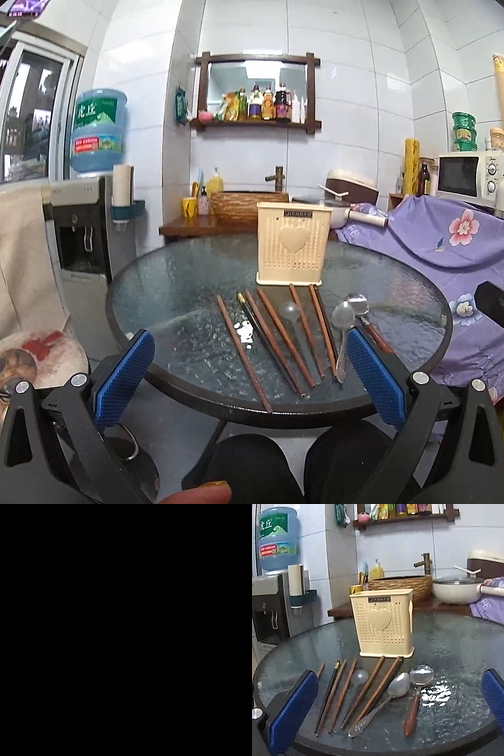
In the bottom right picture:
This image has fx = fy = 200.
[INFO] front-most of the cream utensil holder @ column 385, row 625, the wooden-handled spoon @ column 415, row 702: the wooden-handled spoon
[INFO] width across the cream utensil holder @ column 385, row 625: 137 mm
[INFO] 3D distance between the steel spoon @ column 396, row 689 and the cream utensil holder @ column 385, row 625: 171 mm
